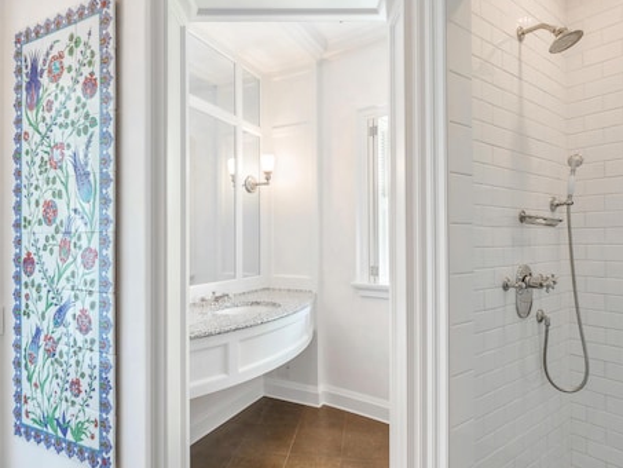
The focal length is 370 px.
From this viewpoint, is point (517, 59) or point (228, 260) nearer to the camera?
point (517, 59)

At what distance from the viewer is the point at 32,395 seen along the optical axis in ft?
4.40

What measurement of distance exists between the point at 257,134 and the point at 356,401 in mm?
2328

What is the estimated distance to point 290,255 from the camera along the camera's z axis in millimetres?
3161

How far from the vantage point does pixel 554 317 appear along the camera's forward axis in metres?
1.99

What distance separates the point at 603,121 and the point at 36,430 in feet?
9.64

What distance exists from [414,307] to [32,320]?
1.45 m

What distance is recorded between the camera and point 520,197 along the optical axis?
5.75 ft

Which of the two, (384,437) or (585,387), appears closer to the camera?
(585,387)

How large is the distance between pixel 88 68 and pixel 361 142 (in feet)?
6.72

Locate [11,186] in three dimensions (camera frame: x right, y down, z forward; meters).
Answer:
(-1.25, -0.20, 1.42)

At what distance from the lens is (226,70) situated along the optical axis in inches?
112

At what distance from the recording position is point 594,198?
6.77 feet

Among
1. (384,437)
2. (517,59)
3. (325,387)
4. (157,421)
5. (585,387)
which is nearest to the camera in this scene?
(157,421)

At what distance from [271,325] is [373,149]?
160cm

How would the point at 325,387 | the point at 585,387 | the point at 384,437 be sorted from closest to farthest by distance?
the point at 585,387, the point at 384,437, the point at 325,387

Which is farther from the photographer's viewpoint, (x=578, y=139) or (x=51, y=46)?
(x=578, y=139)

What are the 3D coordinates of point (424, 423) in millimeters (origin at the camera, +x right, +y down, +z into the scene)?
(351, 604, 1210)

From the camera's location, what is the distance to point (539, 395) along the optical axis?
73.7 inches

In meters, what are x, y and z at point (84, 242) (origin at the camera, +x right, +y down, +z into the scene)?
(-0.83, 0.03, 1.27)

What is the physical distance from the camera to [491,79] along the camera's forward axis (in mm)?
1620

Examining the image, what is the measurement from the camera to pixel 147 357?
3.88 feet

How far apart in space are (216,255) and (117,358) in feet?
4.89
